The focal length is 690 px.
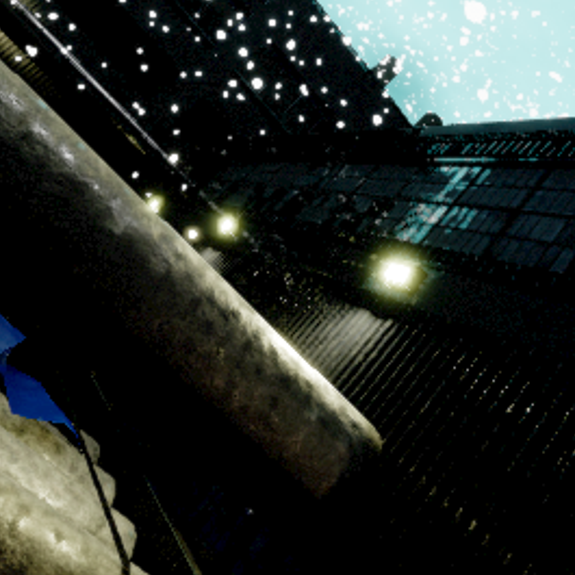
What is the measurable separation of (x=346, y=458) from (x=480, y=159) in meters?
4.43

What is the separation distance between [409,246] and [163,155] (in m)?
15.9

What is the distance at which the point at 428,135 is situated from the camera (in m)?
9.59

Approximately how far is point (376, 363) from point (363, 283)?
4.95 ft

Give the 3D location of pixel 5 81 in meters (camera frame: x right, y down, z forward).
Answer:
(-1.69, -1.29, 4.47)

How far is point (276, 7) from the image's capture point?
24103mm

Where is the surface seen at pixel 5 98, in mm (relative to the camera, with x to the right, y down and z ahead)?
(-1659, -1163, 4422)

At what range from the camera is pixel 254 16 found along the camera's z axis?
78.4 ft

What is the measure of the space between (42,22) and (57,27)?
127cm

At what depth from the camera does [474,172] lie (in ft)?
27.7

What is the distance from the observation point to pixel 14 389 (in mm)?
8086

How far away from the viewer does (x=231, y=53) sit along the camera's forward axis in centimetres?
2384

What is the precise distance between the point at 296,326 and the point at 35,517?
3530mm

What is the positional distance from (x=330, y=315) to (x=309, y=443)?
2847 mm

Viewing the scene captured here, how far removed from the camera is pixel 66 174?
457cm

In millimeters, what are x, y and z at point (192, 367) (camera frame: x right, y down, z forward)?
(-591, 501, 5016)

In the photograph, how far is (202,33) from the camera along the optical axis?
2357cm

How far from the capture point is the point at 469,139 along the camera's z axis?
28.9 feet
